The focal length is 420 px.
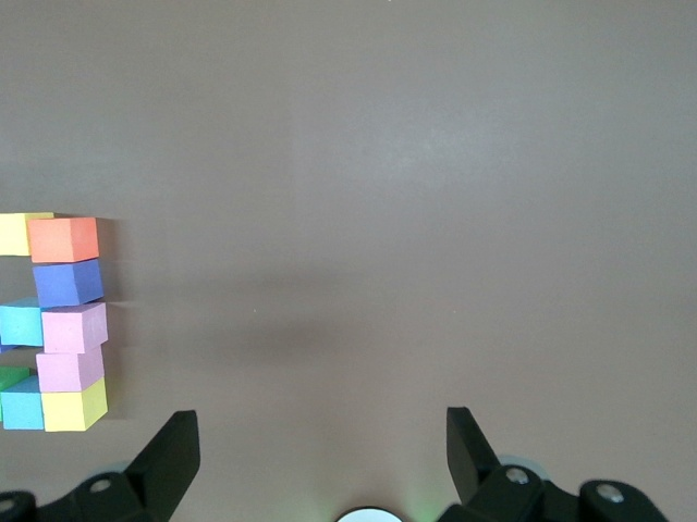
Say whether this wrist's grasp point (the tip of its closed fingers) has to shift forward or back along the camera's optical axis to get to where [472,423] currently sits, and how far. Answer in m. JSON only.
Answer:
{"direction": "back", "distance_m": 0.024}

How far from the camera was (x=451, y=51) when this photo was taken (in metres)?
0.601

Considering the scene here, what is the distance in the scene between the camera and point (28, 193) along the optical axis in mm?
639

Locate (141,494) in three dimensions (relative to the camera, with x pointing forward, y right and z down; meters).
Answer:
(0.113, -0.057, 0.063)

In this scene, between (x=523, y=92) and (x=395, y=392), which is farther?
(x=395, y=392)

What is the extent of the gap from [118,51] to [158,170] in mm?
177

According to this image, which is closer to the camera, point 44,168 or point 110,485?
point 110,485

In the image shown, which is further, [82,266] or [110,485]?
[82,266]

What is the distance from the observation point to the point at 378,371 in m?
0.677

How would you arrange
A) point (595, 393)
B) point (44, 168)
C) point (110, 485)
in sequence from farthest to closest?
1. point (595, 393)
2. point (44, 168)
3. point (110, 485)

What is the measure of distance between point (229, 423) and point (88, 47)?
613mm

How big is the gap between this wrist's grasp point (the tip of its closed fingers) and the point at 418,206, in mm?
507

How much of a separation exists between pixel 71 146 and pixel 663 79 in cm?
87.7

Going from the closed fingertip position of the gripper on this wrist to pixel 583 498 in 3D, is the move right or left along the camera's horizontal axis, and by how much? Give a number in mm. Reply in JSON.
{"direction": "right", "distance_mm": 66}

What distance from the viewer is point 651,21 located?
0.591 m

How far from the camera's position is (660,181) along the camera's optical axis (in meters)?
0.624

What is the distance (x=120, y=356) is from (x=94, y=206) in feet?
0.795

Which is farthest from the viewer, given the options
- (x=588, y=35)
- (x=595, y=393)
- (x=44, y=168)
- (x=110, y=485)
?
(x=595, y=393)

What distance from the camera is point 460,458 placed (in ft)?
0.454

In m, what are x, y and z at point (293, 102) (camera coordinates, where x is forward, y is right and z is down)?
(0.615, -0.084, -0.234)

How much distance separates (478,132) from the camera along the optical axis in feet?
2.027

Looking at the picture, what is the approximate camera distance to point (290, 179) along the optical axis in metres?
0.632

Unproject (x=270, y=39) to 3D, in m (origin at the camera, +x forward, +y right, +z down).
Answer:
(0.602, -0.116, -0.321)

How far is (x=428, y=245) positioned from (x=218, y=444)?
1.565ft

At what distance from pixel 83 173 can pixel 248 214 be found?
0.850ft

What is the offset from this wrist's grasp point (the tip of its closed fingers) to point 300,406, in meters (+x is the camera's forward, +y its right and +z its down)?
(0.524, -0.073, 0.175)

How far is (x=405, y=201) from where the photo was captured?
635mm
